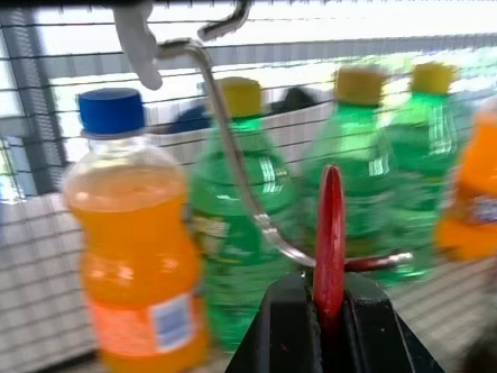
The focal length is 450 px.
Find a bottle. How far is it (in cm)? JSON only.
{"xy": [123, 191], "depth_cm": 19.8}
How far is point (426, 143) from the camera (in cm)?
28.8
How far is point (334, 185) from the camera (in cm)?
8.5
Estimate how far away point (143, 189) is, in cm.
20.1
